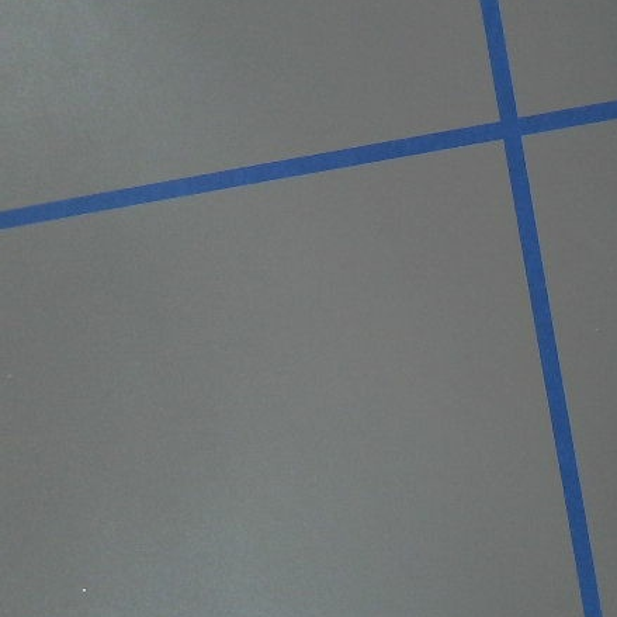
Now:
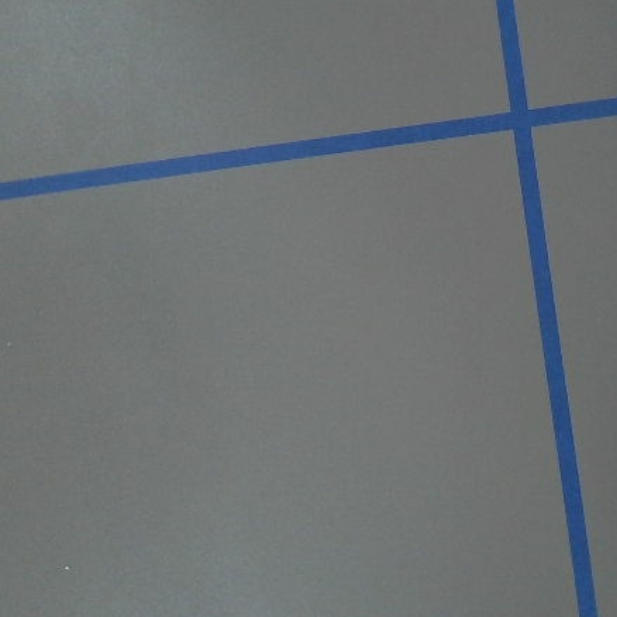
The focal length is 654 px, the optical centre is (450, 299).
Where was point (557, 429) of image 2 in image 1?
[557, 437]
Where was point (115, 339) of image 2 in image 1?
[115, 366]
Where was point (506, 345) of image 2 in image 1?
[504, 357]
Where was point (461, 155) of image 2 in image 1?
[452, 167]
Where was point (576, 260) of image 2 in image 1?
[572, 270]
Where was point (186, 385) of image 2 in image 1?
[188, 409]
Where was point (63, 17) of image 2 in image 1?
[36, 40]
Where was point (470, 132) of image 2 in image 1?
[459, 144]
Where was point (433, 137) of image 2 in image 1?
[422, 149]
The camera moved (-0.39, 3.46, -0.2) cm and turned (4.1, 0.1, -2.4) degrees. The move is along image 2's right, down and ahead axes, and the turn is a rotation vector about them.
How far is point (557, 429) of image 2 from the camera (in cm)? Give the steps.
In image 1: (557, 437)
Lens distortion: small
Without the rotation = (557, 437) rotated by (-4.1, -0.1, 2.4) degrees = (551, 491)
Parallax in y = 491 − 429 = 62 px
Pixels from centre = 491 − 299 = 192 px
Depth = (focal length × move down − pixels from centre × move ahead) / parallax = (654 × 3.46 − 192 × (-0.2)) / 62 = (2262.84 − (-38.4)) / 62 = 2301.24 / 62 = 37.1 cm
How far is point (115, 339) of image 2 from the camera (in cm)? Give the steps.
In image 1: (115, 366)
Lens distortion: small
Without the rotation = (115, 366) rotated by (-4.1, -0.1, 2.4) degrees = (107, 399)
Parallax in y = 399 − 339 = 60 px
Pixels from centre = 399 − 299 = 100 px
Depth = (focal length × move down − pixels from centre × move ahead) / parallax = (654 × 3.46 − 100 × (-0.2)) / 60 = (2262.84 − (-20)) / 60 = 2282.84 / 60 = 38.0 cm
